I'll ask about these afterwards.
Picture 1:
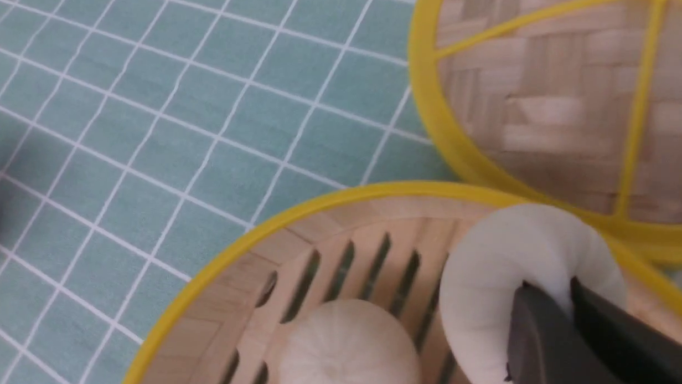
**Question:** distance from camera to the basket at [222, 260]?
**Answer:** 21.0 cm

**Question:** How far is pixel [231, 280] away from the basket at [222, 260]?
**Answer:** 1.2 cm

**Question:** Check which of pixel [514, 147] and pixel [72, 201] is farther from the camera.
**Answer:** pixel [72, 201]

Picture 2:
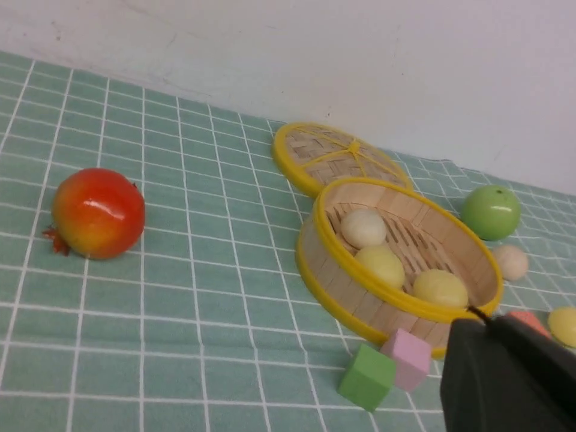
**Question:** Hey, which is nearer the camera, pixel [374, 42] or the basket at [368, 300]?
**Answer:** the basket at [368, 300]

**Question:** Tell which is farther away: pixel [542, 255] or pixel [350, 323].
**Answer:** pixel [542, 255]

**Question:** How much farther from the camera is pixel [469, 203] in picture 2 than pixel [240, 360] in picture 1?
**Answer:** 55.2 cm

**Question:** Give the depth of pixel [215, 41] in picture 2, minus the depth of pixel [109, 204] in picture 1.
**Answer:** 40.4 cm

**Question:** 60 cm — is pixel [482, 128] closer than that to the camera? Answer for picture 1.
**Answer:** yes

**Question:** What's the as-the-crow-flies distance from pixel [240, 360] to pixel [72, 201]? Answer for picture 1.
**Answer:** 20.9 cm

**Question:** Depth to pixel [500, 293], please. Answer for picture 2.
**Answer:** 56.4 cm

